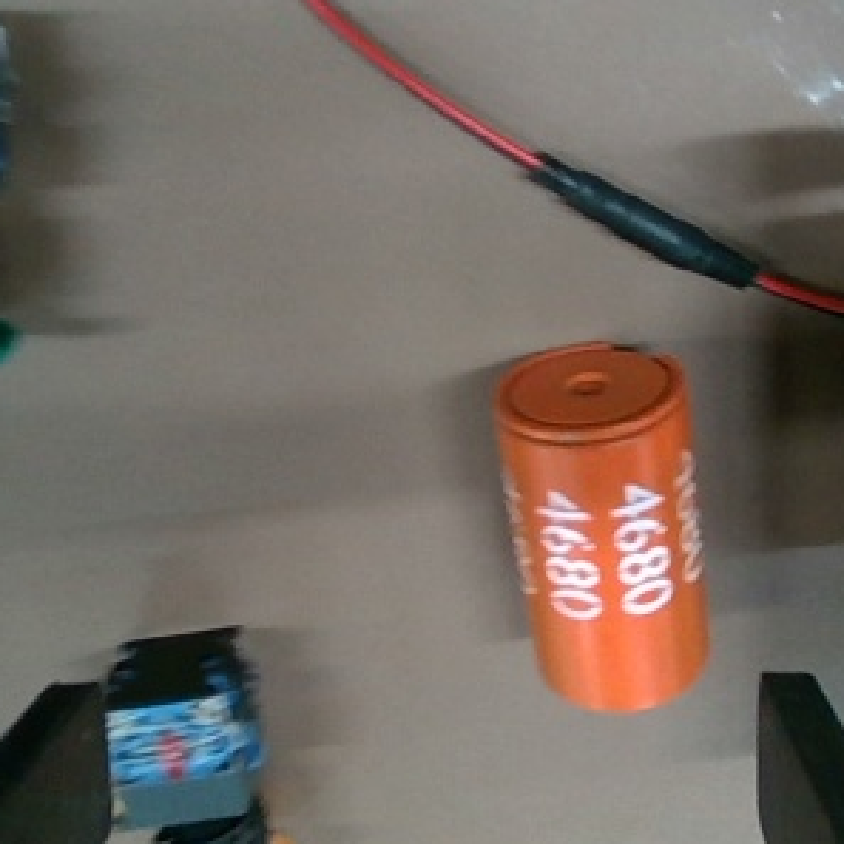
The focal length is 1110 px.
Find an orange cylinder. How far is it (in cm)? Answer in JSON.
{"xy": [592, 416], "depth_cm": 24.7}
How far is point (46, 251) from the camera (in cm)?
26.2
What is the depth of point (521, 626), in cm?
30.9
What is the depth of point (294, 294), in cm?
26.9
